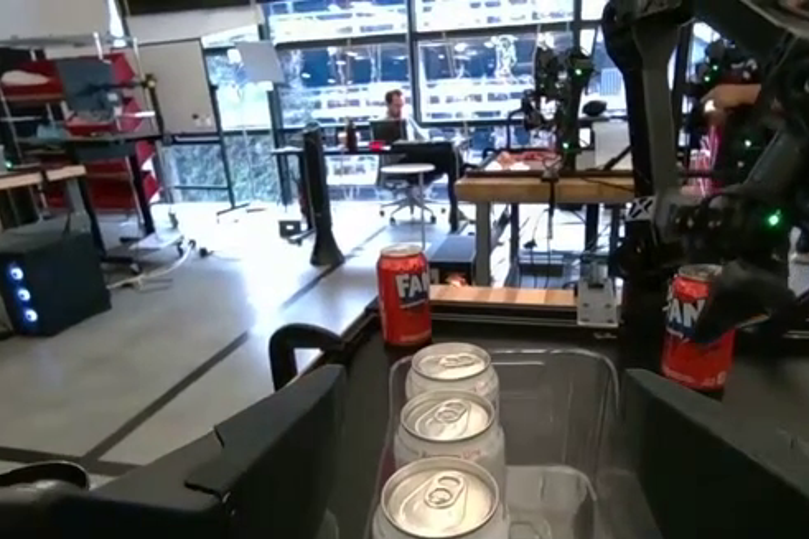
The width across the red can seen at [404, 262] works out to 2.5 inches.
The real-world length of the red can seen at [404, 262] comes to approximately 5.1 inches.
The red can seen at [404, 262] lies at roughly 25.9 inches from the camera.
